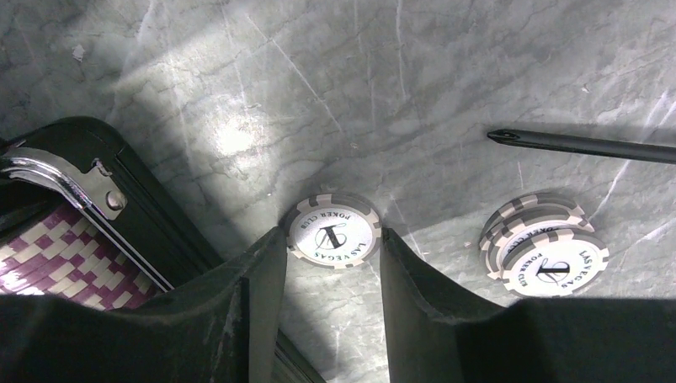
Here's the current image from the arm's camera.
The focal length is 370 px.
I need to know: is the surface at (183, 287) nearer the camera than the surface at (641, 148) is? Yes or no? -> Yes.
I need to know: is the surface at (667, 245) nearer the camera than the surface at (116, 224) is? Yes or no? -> No.
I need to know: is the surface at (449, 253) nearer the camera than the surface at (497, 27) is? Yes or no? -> No.
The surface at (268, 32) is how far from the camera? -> 0.103 m.
